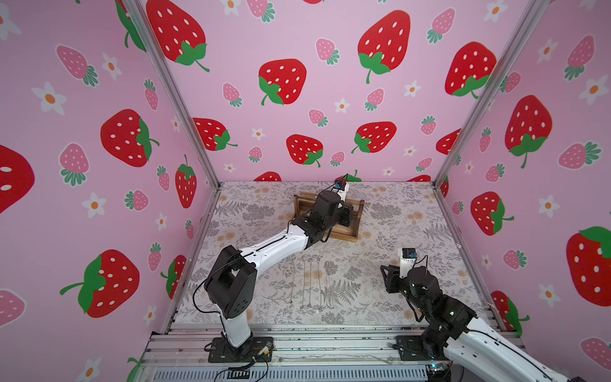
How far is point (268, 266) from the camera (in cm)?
53.0
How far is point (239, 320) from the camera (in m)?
0.57
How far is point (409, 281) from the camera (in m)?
0.60
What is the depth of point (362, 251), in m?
0.99
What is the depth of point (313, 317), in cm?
82.1
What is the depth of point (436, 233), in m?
1.04
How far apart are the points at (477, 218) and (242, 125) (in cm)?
108.1
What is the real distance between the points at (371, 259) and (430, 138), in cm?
61.7
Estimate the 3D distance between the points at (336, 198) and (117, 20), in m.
0.80
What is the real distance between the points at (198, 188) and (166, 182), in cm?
22.8
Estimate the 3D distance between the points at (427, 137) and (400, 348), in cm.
86.8
